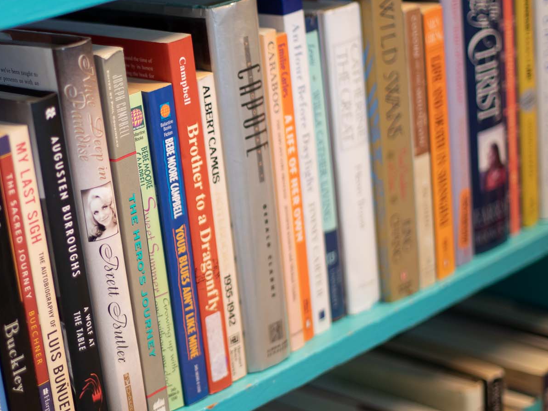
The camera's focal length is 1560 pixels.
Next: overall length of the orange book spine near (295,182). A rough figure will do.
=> 21 centimetres
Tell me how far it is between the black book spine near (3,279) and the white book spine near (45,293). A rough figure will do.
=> 4 centimetres
